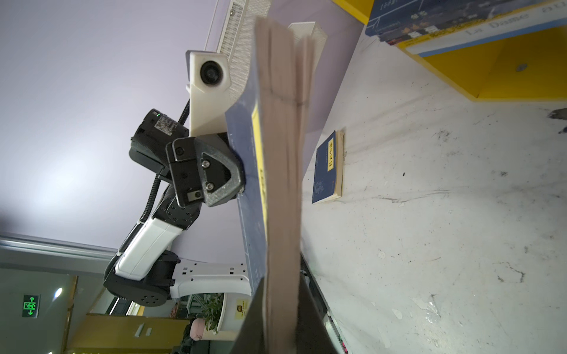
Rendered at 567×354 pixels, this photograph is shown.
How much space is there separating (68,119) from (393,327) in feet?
2.94

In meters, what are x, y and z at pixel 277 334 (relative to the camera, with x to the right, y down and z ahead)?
(-0.001, 0.049, 0.064)

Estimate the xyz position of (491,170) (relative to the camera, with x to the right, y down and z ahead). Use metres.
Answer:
(0.271, 0.000, 0.255)

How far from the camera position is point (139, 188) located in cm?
65.6

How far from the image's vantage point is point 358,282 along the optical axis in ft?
1.30

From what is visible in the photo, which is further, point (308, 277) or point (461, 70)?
point (308, 277)

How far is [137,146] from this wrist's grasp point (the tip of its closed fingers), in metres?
0.24

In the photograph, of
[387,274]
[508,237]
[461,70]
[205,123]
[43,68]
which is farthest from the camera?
[43,68]

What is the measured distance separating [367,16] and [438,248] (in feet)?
0.99

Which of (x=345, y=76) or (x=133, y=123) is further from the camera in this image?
(x=345, y=76)

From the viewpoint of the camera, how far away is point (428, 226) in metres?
0.31

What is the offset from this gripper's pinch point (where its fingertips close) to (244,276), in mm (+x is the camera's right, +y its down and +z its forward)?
(-84, 180, 371)

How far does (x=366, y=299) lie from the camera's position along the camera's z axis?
1.217 feet

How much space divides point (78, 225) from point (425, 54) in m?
0.97

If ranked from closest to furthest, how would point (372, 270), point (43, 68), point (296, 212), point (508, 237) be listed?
point (296, 212), point (508, 237), point (372, 270), point (43, 68)

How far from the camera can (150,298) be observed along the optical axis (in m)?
0.41

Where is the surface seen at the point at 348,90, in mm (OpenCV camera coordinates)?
(214, -238, 624)

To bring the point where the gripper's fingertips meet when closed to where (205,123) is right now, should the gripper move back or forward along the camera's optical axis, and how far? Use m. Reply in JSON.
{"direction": "forward", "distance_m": 0.103}

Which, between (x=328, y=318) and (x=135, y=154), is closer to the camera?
(x=135, y=154)

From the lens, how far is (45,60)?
0.52 meters

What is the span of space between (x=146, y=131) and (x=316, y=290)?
49.0 cm

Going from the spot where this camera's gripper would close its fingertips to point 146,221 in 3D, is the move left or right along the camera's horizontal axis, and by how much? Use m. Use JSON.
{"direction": "left", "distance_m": 0.227}

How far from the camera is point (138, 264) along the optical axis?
0.37 metres

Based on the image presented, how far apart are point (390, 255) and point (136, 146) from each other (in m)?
0.42

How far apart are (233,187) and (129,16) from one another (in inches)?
25.50

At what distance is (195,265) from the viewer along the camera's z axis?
1.542 ft

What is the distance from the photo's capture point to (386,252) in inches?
14.12
